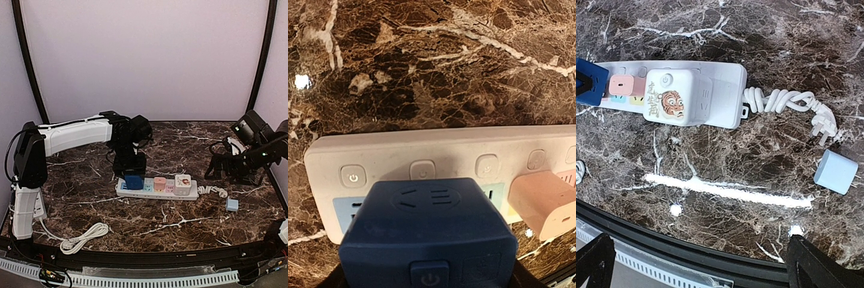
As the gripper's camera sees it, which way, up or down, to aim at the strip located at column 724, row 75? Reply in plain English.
Needs to go up.
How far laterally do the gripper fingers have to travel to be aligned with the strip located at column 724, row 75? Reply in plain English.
27 mm to the right, approximately.
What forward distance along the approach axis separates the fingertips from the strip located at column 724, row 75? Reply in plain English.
183 mm or so.
